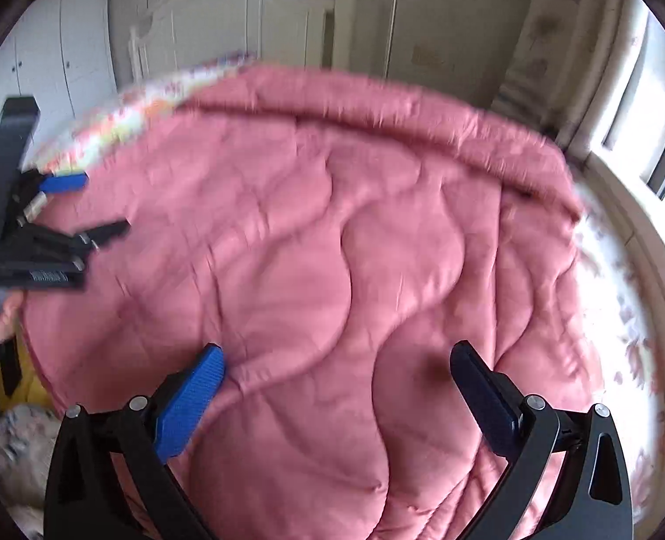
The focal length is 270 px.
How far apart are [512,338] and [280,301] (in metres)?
0.127

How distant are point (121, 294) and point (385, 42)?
1.268 metres

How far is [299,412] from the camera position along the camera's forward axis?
0.324 ft

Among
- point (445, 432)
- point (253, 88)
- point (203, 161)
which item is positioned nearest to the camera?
point (445, 432)

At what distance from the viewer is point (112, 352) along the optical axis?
10.2 cm

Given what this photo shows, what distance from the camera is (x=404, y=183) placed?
0.667 ft

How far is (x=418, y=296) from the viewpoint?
0.139 metres

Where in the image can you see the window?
[644,112]

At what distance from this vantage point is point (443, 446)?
9.0 centimetres

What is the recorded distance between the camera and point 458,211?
185mm

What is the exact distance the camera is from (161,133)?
0.898 feet

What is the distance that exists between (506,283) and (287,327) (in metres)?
0.133

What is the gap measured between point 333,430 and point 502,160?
0.270 meters

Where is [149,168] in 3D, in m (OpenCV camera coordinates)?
(-0.192, -0.106, 0.224)

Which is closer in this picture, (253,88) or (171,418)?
(171,418)

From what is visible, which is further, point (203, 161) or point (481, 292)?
point (203, 161)

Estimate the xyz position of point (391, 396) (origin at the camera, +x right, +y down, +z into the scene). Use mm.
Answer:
(25, 54, 105)

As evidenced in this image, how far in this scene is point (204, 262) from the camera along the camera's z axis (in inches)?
5.63
